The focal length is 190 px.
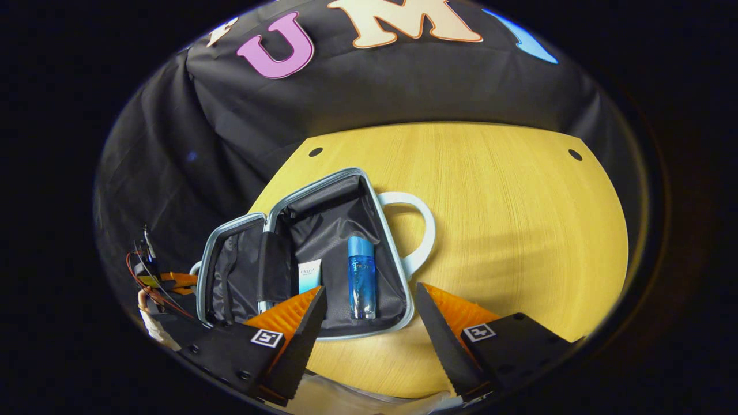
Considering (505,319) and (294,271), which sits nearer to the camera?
(505,319)

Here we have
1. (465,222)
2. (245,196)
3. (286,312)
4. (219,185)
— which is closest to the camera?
(286,312)

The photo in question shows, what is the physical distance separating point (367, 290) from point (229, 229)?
414mm

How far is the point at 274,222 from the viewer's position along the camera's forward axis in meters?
0.358

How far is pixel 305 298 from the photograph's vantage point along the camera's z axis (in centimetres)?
12.2

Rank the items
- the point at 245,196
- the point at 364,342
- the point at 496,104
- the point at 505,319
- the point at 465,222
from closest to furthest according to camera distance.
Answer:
the point at 505,319, the point at 364,342, the point at 465,222, the point at 496,104, the point at 245,196

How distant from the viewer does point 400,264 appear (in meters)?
0.209

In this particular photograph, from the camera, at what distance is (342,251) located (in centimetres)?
32.2

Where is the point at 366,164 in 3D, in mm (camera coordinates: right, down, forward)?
(-5, -155, 494)

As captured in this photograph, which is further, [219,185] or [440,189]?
[219,185]

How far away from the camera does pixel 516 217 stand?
0.912 ft

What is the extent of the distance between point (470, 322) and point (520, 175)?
42.9 centimetres

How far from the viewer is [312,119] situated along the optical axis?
0.606 meters

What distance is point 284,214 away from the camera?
390 mm

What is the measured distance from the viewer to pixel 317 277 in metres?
0.300

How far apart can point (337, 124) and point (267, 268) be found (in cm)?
60.0

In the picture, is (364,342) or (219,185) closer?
(364,342)

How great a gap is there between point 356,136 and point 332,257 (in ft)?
1.651

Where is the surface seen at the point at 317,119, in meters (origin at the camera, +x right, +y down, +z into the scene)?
(-0.192, -0.408, 0.603)

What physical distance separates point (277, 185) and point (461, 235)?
57.9 centimetres

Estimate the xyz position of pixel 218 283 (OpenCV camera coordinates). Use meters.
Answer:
(-0.370, 0.193, 0.313)

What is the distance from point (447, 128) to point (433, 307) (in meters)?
0.589

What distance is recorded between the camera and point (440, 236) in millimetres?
311
